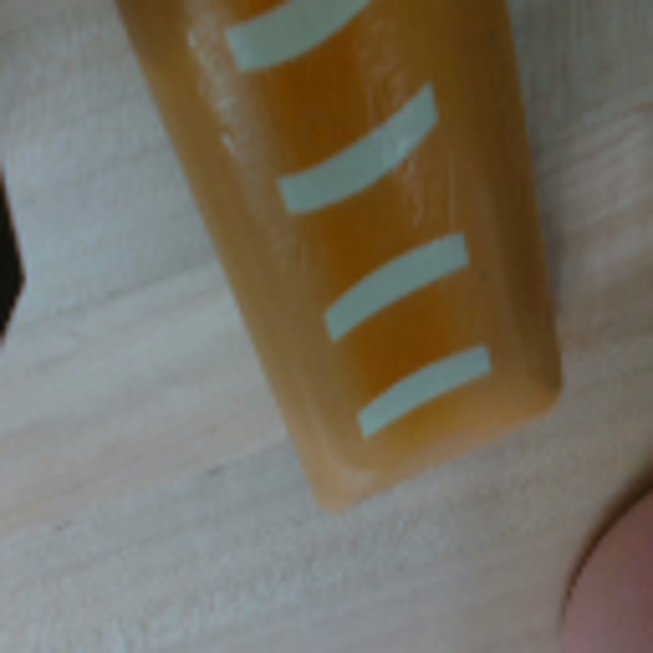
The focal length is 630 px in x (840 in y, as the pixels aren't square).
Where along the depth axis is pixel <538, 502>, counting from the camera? Measured from the camera, pixel <538, 502> is 14.7 centimeters away.
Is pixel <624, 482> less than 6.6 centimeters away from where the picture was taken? nope
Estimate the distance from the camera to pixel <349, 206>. In camera coordinates, pixel <349, 206> has a depth of 9.2 centimeters.
